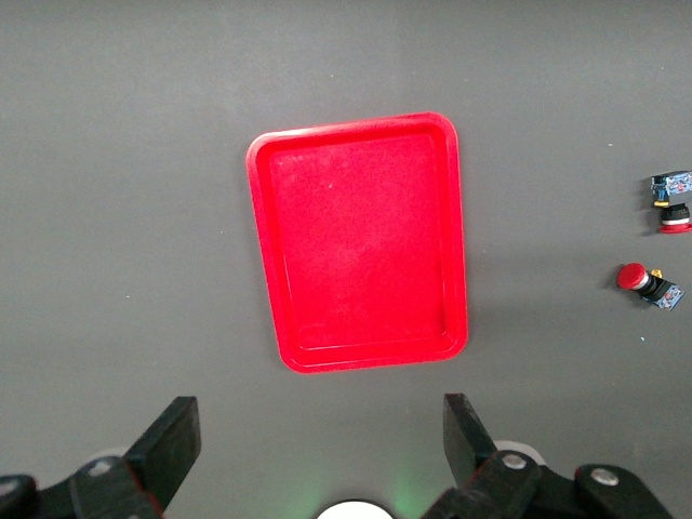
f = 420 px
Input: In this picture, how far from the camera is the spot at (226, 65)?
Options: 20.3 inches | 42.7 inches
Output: 20.3 inches
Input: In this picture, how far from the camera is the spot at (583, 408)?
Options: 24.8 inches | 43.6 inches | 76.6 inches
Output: 24.8 inches
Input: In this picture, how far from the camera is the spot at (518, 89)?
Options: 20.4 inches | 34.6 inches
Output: 20.4 inches
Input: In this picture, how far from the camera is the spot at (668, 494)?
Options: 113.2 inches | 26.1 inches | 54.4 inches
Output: 26.1 inches
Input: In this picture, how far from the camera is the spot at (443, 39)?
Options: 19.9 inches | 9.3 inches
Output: 19.9 inches
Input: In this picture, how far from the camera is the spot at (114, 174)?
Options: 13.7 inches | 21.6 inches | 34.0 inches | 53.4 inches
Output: 21.6 inches
